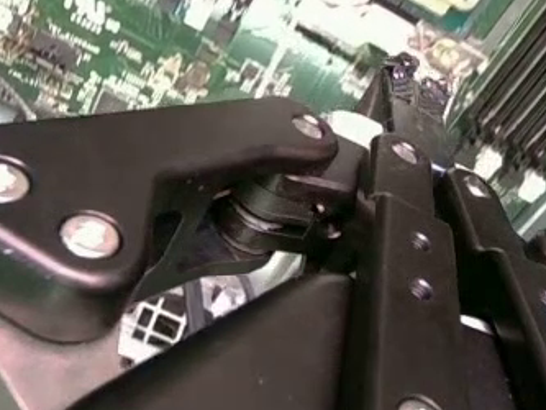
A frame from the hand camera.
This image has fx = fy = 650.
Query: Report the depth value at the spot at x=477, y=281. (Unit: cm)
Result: Somewhere near 10.5 centimeters.
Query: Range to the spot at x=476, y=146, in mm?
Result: Approximately 229 millimeters.
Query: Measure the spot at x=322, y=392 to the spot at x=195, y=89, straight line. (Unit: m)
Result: It comes to 0.188 meters.
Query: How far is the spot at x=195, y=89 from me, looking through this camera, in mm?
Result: Around 247 millimeters.
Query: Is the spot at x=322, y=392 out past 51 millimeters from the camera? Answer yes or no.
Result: Yes.
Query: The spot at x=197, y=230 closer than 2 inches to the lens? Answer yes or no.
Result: No.
